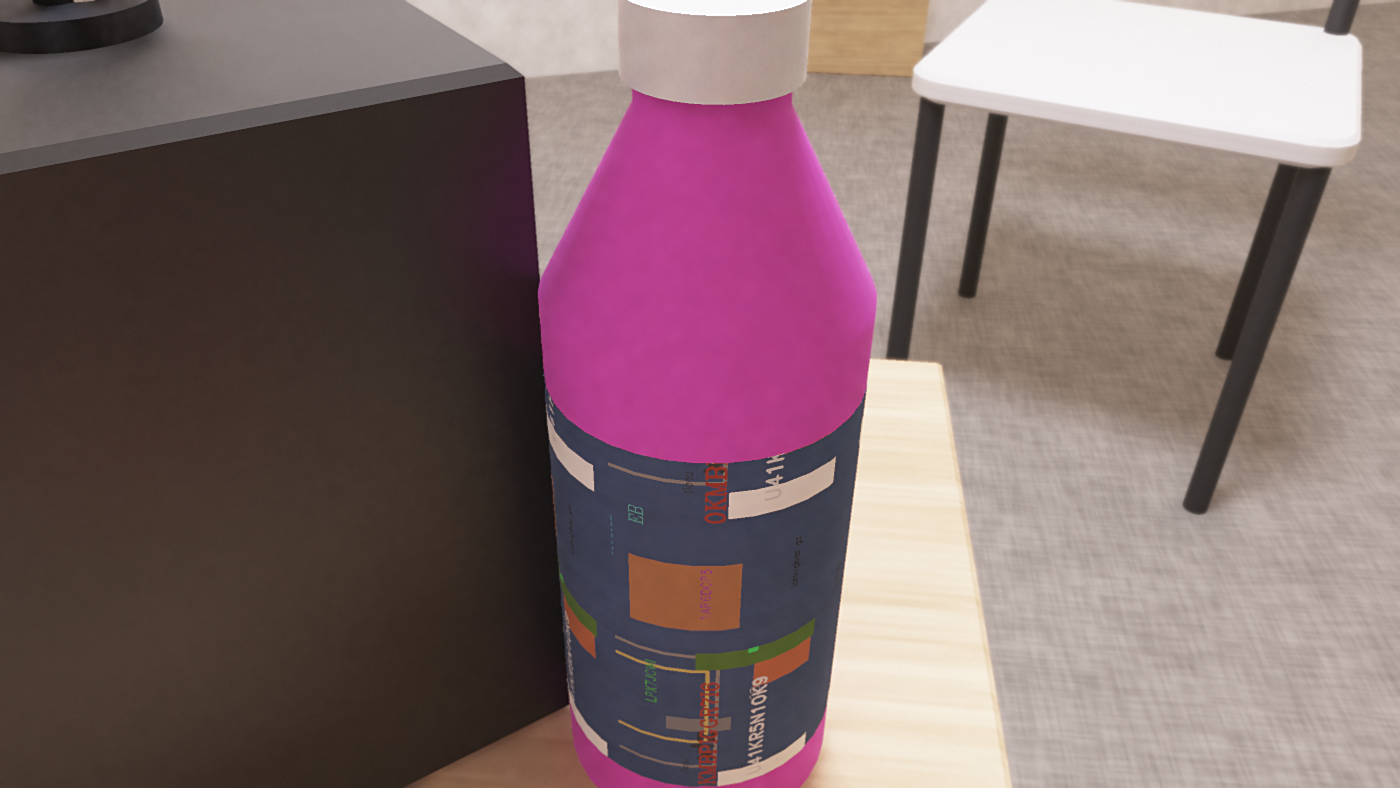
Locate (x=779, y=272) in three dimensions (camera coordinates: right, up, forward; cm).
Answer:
(1.3, 1.9, 17.2)

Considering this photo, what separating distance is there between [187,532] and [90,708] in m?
0.04

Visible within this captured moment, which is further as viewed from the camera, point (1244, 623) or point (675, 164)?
point (1244, 623)

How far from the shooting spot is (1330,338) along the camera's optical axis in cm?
161.7

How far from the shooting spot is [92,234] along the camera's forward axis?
0.497 ft

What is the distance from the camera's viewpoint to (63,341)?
15.6 centimetres

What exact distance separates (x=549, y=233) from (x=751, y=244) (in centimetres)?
173.2

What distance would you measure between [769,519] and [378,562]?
76 millimetres

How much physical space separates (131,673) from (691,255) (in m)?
0.12

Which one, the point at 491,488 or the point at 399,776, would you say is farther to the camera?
the point at 399,776

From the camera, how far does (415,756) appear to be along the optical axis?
24.1 cm

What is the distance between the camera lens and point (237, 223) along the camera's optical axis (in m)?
0.16

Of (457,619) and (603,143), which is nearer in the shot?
(457,619)

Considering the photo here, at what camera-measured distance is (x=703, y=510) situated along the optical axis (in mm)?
187

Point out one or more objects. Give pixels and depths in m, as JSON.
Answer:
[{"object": "bottle", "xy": [705, 409], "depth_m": 0.175}]

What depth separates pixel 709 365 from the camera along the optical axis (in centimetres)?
17.1

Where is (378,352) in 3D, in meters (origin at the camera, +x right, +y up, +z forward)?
(-0.055, 0.007, 0.186)

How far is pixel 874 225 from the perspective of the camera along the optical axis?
1.91 meters
